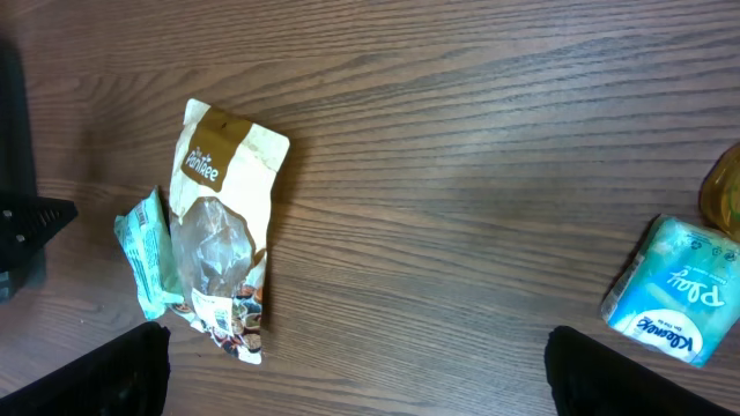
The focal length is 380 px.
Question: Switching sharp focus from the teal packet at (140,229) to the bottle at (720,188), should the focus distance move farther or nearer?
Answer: nearer

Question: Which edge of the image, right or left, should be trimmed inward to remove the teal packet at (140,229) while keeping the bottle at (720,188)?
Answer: left

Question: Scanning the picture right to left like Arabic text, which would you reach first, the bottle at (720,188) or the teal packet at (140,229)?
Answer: the bottle

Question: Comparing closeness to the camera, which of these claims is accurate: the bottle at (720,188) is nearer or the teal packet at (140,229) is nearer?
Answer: the bottle is nearer

